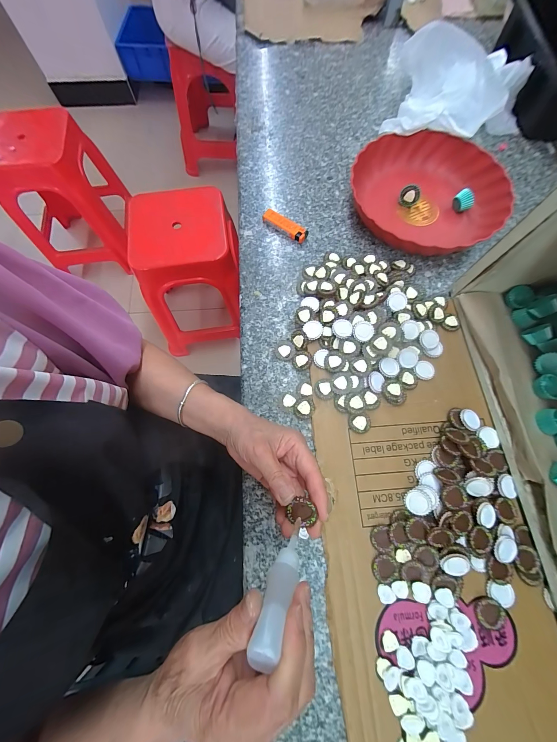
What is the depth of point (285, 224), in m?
0.450
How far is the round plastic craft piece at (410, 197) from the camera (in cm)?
46.5
